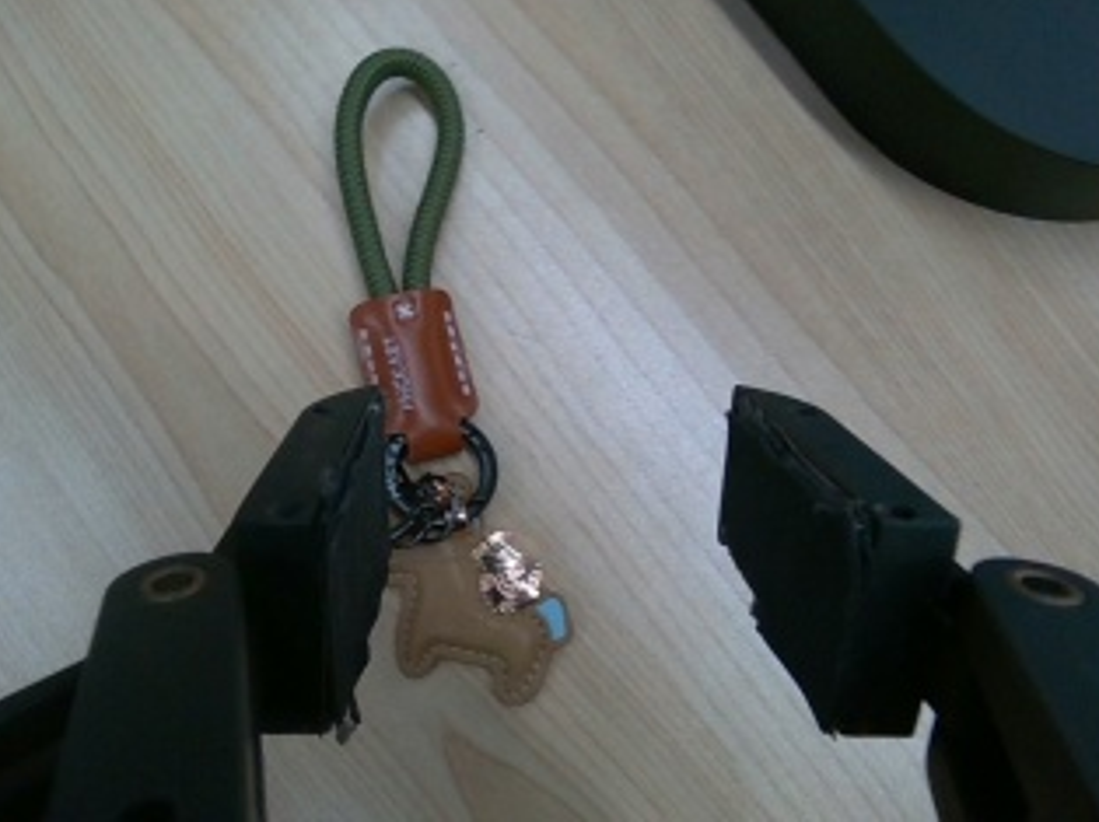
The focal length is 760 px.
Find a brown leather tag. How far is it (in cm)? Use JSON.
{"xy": [407, 341], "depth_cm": 18.0}
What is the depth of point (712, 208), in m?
0.198
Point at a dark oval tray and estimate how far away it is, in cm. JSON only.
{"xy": [1041, 92], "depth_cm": 20.0}
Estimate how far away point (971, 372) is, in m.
0.192
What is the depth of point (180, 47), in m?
0.204
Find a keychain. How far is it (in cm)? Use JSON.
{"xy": [484, 620], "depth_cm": 18.1}
